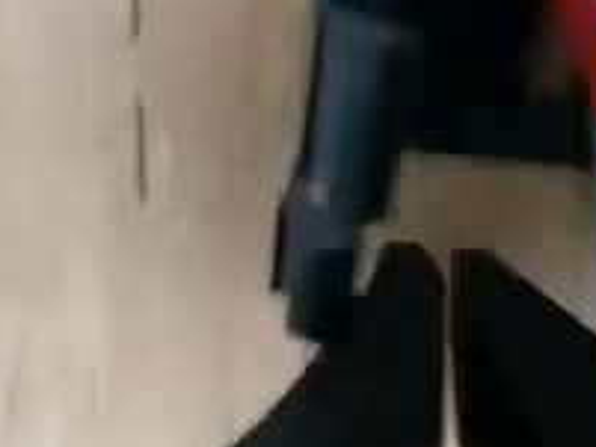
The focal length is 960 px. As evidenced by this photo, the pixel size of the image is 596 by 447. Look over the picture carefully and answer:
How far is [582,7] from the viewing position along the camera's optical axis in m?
0.086

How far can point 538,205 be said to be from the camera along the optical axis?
10.6 cm

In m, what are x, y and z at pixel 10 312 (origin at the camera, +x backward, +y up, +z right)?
(-0.113, -0.010, -0.033)

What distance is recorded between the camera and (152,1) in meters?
0.100

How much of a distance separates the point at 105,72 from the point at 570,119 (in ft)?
0.164

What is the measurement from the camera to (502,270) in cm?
9.7

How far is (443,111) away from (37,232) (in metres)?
0.047

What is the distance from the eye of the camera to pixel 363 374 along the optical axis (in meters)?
0.074

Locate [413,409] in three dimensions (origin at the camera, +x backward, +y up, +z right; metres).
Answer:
(-0.068, -0.013, 0.008)

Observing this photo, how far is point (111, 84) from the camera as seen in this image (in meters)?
0.103

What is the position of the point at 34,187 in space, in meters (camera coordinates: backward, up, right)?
(-0.108, 0.004, -0.029)

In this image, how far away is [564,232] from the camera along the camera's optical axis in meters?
0.107

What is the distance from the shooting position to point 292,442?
64 millimetres

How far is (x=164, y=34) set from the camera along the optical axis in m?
0.101
